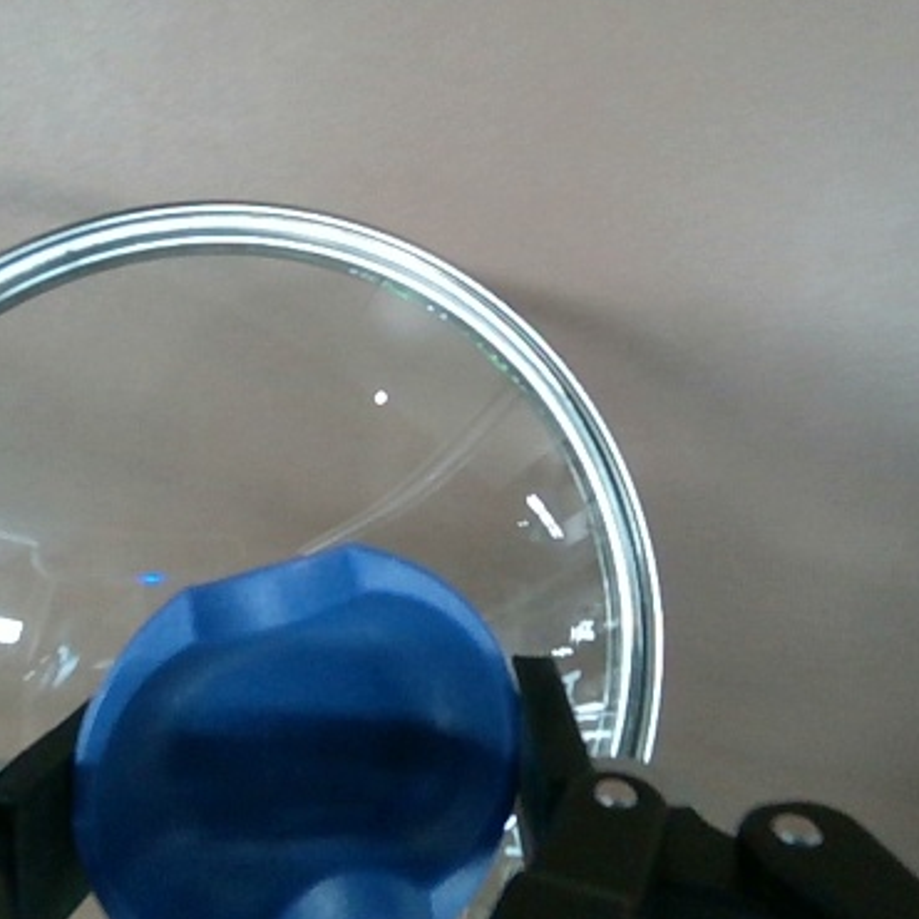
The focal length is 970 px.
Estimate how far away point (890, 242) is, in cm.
30.3
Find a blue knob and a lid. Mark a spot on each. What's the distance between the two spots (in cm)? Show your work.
Blue knob: pixel (296, 761), depth ~ 12.7 cm
Lid: pixel (157, 401), depth ~ 30.1 cm
Gap across the image ~ 7.5 cm
Depth gap = 30.1 - 12.7 = 17.4 cm
Straight-line distance = sqrt(gap across the image**2 + depth gap**2) = sqrt(7.5**2 + 17.4**2) = 18.9 cm
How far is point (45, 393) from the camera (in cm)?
29.7
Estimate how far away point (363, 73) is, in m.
0.293
